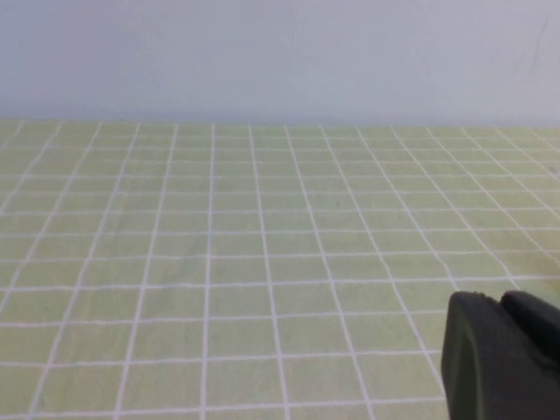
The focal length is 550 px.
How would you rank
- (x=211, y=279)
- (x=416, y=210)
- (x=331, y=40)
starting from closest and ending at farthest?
(x=211, y=279) < (x=416, y=210) < (x=331, y=40)

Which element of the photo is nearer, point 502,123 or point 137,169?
point 137,169

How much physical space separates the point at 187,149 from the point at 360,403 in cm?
42.8

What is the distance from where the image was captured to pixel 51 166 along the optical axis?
0.611 meters

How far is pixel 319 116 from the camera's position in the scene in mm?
781

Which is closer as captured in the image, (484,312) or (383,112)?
(484,312)

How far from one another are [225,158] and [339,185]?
0.143 metres

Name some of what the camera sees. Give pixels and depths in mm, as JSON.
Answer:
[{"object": "pale wall", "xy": [283, 44], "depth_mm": 722}]

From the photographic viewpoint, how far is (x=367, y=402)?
12.99 inches

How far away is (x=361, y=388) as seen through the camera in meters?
0.340

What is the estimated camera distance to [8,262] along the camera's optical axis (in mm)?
441

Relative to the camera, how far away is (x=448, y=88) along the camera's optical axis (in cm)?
78.0

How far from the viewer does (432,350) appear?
0.374 m

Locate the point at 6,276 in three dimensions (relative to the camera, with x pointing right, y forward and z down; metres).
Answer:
(-0.207, 0.424, 0.050)

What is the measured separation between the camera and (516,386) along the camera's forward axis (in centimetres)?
7.7

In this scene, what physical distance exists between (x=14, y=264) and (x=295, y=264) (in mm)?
223

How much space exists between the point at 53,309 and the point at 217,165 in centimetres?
28.6

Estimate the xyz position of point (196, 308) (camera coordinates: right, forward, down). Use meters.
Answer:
(-0.061, 0.402, 0.071)
